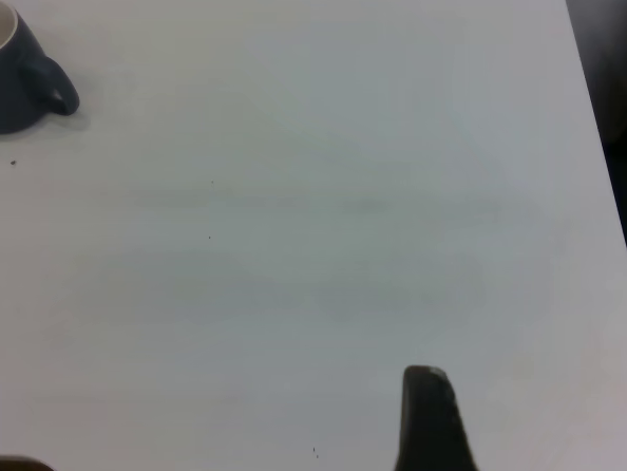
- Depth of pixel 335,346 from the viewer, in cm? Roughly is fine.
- Roughly 48 centimetres
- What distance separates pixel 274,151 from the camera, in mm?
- Roughly 567 millimetres
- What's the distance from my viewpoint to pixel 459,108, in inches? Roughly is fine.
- Roughly 23 inches
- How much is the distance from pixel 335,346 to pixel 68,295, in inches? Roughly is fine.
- Roughly 8 inches
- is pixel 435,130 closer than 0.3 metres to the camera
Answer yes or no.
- No
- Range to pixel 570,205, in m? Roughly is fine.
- Roughly 0.55 metres
